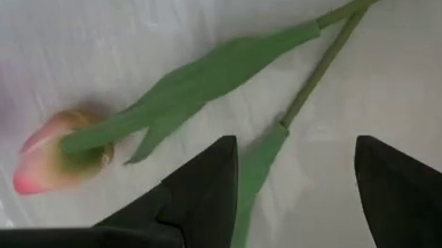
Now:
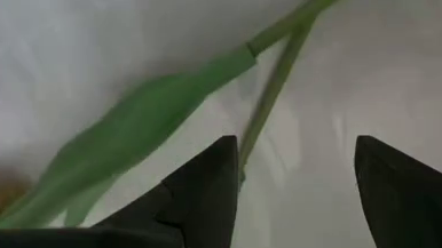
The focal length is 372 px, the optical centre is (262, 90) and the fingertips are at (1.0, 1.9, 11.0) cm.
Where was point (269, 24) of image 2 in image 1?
[333, 8]
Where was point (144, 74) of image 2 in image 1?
[231, 33]
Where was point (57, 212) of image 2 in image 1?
[143, 126]
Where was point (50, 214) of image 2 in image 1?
[138, 127]
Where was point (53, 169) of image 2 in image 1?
[149, 94]
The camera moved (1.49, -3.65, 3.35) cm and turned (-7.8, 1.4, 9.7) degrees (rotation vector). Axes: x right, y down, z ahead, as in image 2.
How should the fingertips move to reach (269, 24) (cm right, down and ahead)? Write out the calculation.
Match in image 1: (333, 8)
Lens distortion: small
Without the rotation = (333, 8) rotated by (7.8, -1.4, -9.7) degrees = (307, -57)
Disparity in y = -57 - 24 = -81 px
Pixels from centre = -57 - 90 = -147 px
Depth = (focal length × move down - pixels from centre × move ahead) / disparity = (372 × (-3.65) - (-147) × 3.35) / (-81) = (-1357.8 - (-492.45)) / (-81) = -865.35 / (-81) = 10.7 cm
Right of the camera = (x - centre x) × depth / focal length = (269 - 262) × 10.7 / 372 = 0.2 cm
Down from the camera = (y - centre y) × depth / focal length = (24 - 90) × 10.7 / 372 = -1.9 cm
From the fingertips = (right, down, depth) - fingertips = (0.2, -1.9, 10.7) - (1.0, 1.9, 11.0) = (-0.8, -3.8, -0.3) cm
Would the fingertips close on that exact spot? no
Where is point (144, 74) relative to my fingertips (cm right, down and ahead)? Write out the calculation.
Match in image 1: (231, 33)
Lens distortion: small
Without the rotation = (231, 33) rotated by (7.8, -1.4, -9.7) degrees = (207, -13)
Disparity in y = -13 - 74 = -87 px
Pixels from centre = -13 - 90 = -103 px
Depth = (focal length × move down - pixels from centre × move ahead) / disparity = (372 × (-3.65) - (-103) × 3.35) / (-87) = (-1357.8 - (-345.05)) / (-87) = -1012.75 / (-87) = 11.6 cm
Right of the camera = (x - centre x) × depth / focal length = (144 - 262) × 11.6 / 372 = -3.7 cm
Down from the camera = (y - centre y) × depth / focal length = (74 - 90) × 11.6 / 372 = -0.5 cm
From the fingertips = (right, down, depth) - fingertips = (-3.7, -0.5, 11.6) - (1.0, 1.9, 11.0) = (-4.7, -2.4, 0.6) cm
Would the fingertips close on that exact spot? no
